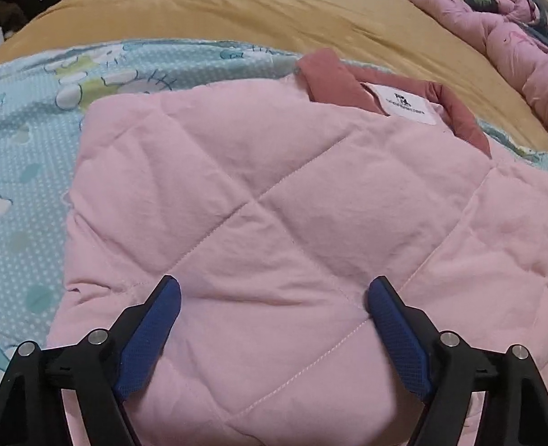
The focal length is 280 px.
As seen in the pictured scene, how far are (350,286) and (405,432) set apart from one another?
64mm

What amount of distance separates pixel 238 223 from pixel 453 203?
0.112 m

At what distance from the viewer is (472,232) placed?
11.8cm

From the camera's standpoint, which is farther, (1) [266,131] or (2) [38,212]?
(2) [38,212]

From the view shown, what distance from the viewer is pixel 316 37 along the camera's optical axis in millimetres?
349

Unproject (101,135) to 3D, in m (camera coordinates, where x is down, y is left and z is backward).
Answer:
(-0.047, 0.095, -0.126)

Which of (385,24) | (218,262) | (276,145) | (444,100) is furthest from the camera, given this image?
(385,24)

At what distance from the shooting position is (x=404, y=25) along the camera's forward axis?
59.1 centimetres

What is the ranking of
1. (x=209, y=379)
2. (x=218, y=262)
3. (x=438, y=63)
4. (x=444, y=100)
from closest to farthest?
(x=209, y=379) < (x=218, y=262) < (x=444, y=100) < (x=438, y=63)

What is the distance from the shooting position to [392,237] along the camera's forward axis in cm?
11.2

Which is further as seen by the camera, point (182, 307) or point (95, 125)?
point (95, 125)

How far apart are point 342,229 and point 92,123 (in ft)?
0.493

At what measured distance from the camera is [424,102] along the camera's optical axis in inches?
10.62

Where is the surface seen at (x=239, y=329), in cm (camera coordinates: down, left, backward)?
(3.7, 1.2, -9.2)

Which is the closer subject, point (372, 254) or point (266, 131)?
point (372, 254)

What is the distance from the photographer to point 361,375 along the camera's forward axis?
8.3 centimetres

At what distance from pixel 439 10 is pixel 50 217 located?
4.967 ft

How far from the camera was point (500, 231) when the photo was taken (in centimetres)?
12.1

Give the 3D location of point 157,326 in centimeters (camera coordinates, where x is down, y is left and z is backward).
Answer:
(3.5, 3.9, -8.4)

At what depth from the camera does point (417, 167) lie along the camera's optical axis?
0.133 meters

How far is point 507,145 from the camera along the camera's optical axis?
0.319 m

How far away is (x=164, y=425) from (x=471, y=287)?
13.7cm

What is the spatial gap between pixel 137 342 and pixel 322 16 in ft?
1.914
